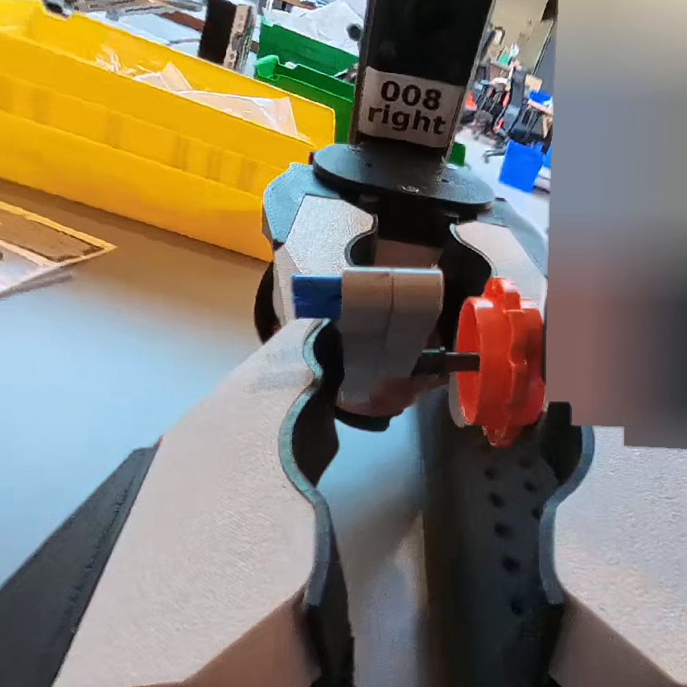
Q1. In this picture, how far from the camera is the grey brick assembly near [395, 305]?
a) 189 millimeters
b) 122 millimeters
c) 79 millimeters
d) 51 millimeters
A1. b) 122 millimeters

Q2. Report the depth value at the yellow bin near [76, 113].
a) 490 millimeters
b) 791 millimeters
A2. a) 490 millimeters

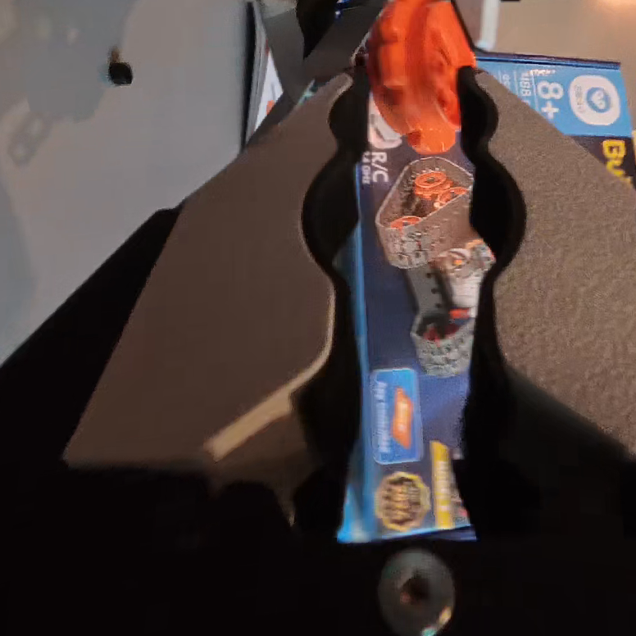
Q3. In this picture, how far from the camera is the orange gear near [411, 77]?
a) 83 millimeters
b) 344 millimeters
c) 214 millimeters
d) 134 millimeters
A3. d) 134 millimeters

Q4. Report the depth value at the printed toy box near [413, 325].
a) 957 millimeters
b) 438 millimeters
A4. b) 438 millimeters

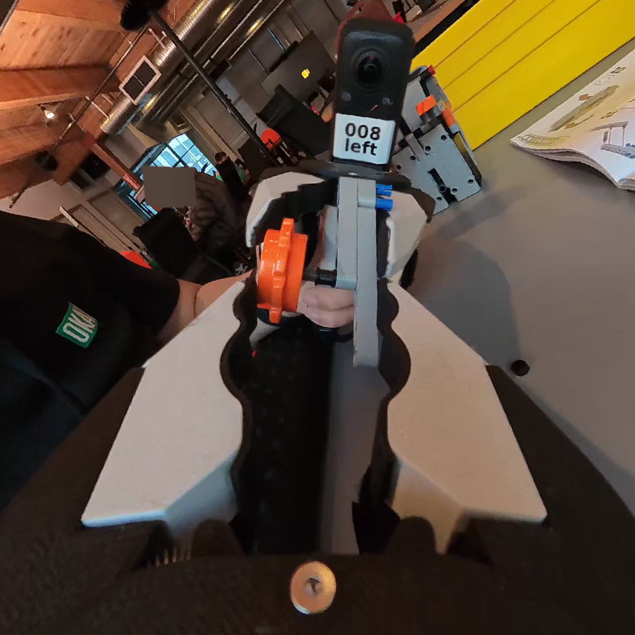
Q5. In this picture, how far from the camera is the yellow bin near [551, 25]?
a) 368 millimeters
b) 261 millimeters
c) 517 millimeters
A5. a) 368 millimeters

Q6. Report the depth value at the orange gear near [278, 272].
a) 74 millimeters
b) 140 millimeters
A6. b) 140 millimeters

